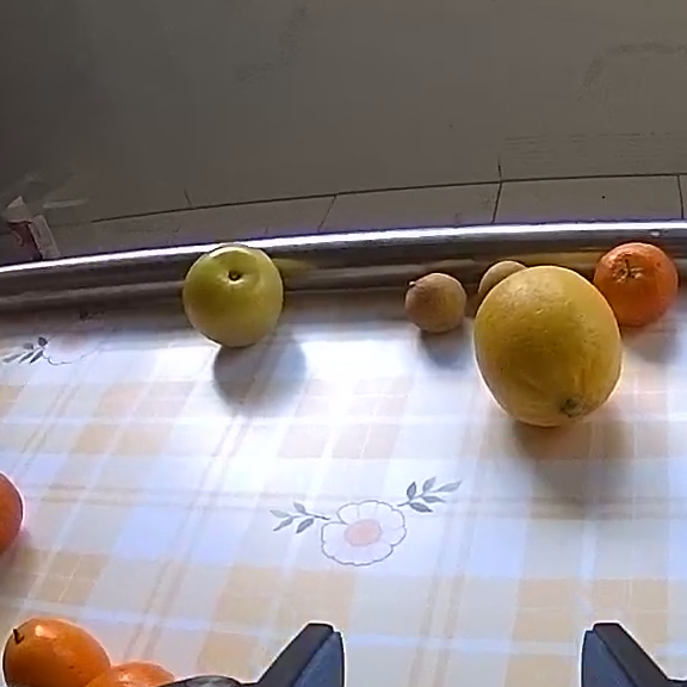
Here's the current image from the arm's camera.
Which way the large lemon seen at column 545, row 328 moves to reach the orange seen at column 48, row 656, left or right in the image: left.
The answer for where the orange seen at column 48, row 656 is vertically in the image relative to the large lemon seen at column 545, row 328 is down.
